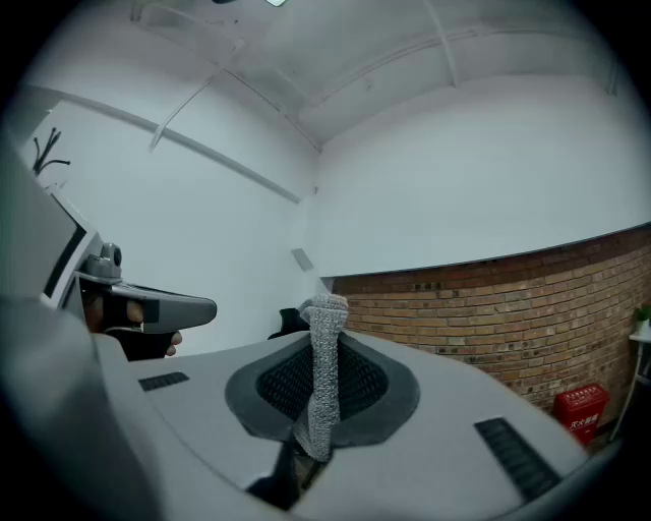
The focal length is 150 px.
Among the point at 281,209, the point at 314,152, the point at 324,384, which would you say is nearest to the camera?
the point at 324,384

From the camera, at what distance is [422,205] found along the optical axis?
2.874 ft

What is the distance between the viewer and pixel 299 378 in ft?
0.251

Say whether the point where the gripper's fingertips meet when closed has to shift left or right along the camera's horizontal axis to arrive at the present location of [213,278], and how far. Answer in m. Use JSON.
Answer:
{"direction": "left", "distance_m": 0.704}

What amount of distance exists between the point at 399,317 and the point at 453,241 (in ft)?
2.004

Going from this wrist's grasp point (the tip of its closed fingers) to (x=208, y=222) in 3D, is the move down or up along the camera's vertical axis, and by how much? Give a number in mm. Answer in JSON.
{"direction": "up", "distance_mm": 281}

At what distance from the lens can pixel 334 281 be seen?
1.405 meters

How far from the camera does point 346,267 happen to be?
1.155 meters

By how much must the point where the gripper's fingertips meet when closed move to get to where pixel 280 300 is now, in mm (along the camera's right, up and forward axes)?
(-369, -289, 1066)

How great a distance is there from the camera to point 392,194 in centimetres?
102.3

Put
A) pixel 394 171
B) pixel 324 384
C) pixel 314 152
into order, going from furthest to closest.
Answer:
1. pixel 314 152
2. pixel 394 171
3. pixel 324 384

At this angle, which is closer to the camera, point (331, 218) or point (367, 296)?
point (367, 296)

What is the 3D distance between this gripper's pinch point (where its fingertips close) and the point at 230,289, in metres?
1.023

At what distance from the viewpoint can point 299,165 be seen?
1.431 metres

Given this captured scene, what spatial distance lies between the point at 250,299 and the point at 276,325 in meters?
0.293

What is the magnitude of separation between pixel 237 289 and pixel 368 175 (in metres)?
1.334

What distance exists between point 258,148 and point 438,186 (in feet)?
4.637

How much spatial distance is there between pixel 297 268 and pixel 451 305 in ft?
3.945

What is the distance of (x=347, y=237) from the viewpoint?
1199mm

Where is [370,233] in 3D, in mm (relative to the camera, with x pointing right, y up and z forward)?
(313, 176, 1082)

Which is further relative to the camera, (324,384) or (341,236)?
(341,236)

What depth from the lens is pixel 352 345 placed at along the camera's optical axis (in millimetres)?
81

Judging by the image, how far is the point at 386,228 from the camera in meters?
1.014

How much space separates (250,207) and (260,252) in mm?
362

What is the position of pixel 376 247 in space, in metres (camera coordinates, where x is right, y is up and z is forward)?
(0.341, 0.069, 1.034)

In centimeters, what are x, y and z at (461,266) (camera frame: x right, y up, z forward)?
(85.1, -5.3, 79.8)

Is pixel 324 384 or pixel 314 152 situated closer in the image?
pixel 324 384
